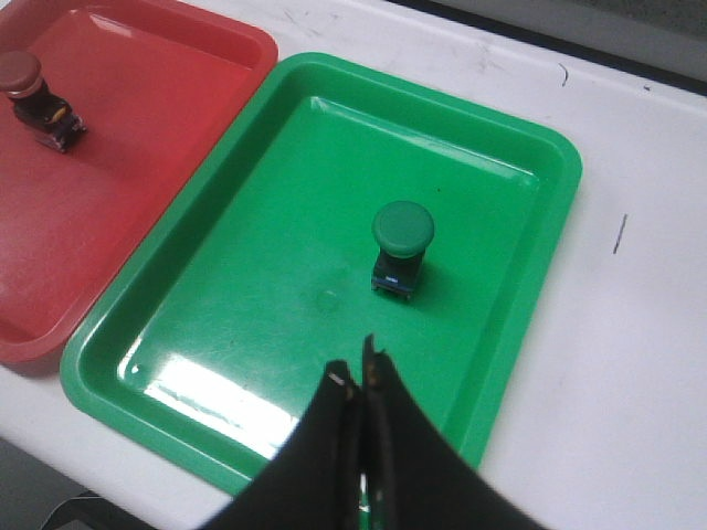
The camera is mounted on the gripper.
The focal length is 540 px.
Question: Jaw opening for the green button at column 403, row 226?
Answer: Close to 0.037m.

